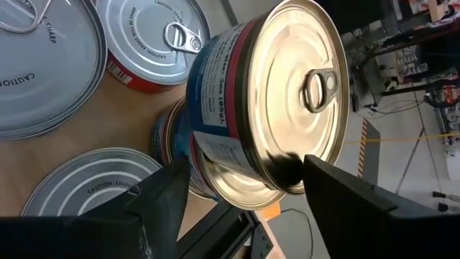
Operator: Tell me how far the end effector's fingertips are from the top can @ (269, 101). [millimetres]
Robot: 33
